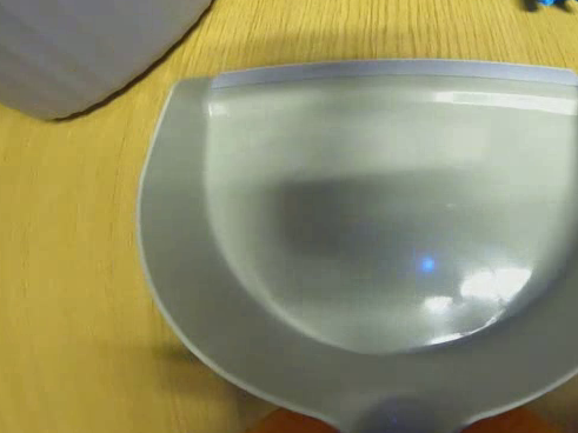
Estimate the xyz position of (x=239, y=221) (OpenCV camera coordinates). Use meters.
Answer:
(-0.022, 0.002, 0.165)

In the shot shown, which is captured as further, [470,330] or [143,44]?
[143,44]

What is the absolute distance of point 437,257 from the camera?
14.0cm

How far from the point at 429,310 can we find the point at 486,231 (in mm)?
44

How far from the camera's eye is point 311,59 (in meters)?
0.186

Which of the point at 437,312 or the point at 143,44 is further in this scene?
the point at 143,44

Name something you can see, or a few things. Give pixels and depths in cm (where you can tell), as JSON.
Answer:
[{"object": "wooden desk", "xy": [32, 279]}, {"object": "grey dustpan", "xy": [397, 208], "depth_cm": 14.8}, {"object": "grey garbage bin", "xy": [55, 8]}]

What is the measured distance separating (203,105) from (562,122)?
0.168m

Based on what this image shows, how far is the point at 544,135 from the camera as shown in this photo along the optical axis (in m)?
0.133

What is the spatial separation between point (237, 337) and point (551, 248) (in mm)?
132

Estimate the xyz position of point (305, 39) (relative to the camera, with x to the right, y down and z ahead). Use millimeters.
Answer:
(3, -112, 190)

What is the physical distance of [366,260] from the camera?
0.485 feet

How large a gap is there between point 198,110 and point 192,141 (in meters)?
0.019

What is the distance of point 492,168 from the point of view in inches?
5.48

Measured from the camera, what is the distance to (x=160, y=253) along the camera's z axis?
0.143 meters

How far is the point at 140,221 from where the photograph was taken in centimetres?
14.2

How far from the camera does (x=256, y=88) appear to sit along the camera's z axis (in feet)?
0.548
